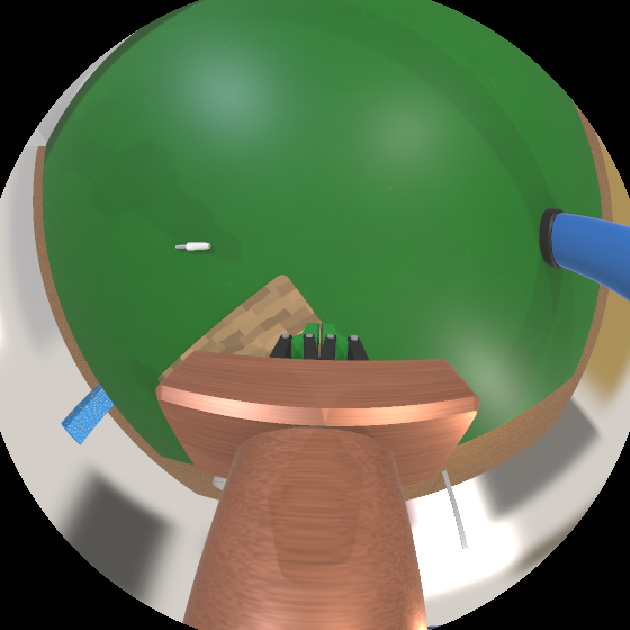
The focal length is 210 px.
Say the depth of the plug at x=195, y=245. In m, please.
0.187 m.

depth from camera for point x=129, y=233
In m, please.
0.188 m from the camera.

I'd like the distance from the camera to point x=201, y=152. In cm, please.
Around 15.2 cm.

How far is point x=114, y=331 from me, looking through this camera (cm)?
I'd estimate 25.5 cm.

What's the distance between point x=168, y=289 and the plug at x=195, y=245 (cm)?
About 7.8 cm, straight-line.

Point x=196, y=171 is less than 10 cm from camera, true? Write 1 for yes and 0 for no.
0

